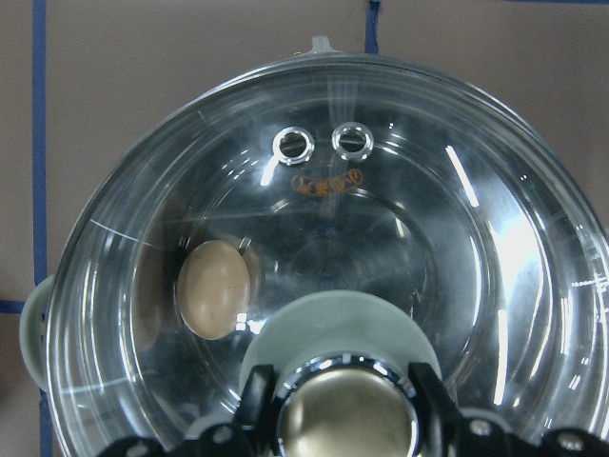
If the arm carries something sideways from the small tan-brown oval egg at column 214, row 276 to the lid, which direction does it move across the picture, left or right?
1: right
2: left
1: right
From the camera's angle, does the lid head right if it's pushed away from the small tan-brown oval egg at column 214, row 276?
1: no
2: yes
2: yes
